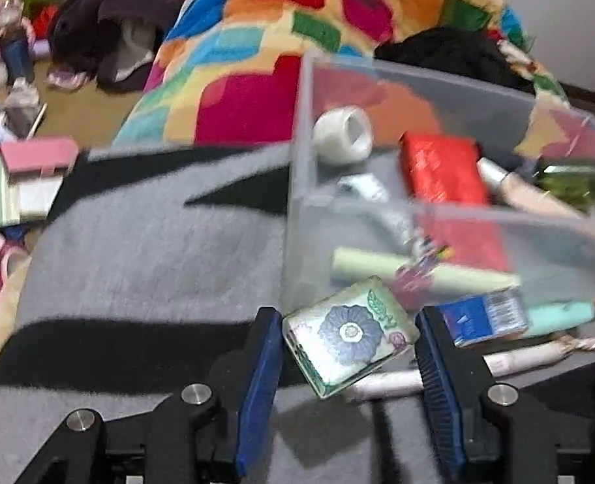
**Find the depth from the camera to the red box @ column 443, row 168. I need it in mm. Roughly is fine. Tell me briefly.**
Depth: 259mm.

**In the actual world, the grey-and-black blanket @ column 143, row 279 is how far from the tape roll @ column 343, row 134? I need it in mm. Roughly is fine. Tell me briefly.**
It's about 155mm.

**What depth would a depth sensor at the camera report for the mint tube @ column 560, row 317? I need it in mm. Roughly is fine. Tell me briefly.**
Roughly 183mm.

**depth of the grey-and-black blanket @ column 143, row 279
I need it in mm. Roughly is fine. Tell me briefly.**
It's roughly 197mm from the lens.

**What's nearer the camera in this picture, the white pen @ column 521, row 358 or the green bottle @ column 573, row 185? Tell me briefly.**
The white pen is the nearer one.

